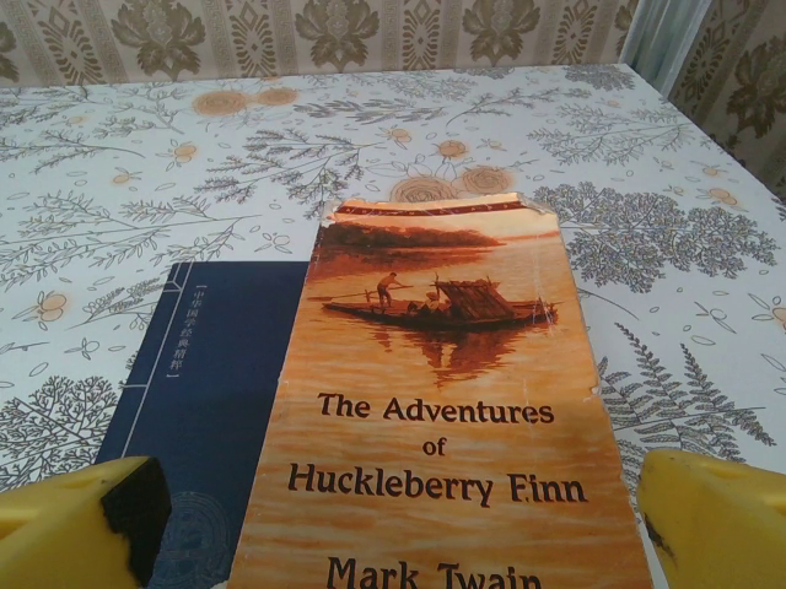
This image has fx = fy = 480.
If this photo were rotated a full 360 degrees, would the orange-brown book at 443,417 end up to the left or right of the navy book at 208,367?
Answer: right
Asked to hand over the left-hand one of the two as seen in the picture, which would you give, the navy book at 208,367 or the orange-brown book at 443,417?
Answer: the navy book
